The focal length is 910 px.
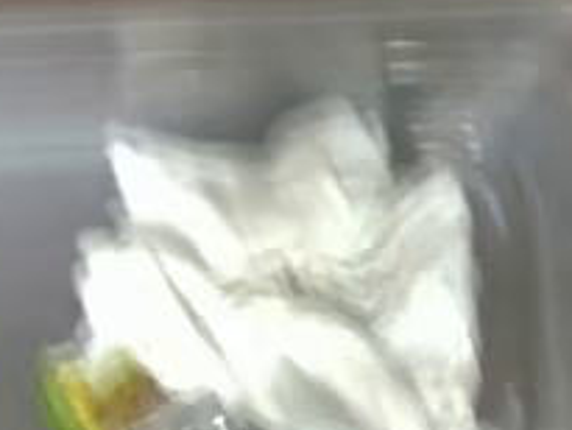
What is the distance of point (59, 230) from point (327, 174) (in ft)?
0.299

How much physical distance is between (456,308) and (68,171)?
0.135 metres

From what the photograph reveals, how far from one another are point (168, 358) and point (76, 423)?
1.42 inches

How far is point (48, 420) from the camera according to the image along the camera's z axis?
28.1 centimetres

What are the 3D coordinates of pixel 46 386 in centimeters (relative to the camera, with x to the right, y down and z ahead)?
(-7.3, 5.3, 28.0)

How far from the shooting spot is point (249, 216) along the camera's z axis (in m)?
0.272

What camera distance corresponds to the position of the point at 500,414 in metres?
0.281

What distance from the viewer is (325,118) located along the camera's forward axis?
292mm

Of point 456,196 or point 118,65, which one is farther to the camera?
point 118,65

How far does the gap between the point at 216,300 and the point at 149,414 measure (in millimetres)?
47

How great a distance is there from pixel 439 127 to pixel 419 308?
69mm

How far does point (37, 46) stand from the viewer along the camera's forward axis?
307mm

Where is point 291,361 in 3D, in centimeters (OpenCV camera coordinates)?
(0.2, 4.0, 25.0)

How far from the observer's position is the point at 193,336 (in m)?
0.255

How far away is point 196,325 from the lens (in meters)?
0.255

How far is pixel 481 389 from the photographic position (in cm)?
28.2

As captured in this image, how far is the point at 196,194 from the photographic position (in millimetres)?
276

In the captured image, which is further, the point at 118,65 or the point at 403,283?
the point at 118,65

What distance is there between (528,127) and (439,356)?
9.1cm

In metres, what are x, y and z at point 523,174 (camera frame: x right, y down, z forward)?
(0.078, -0.013, 0.293)
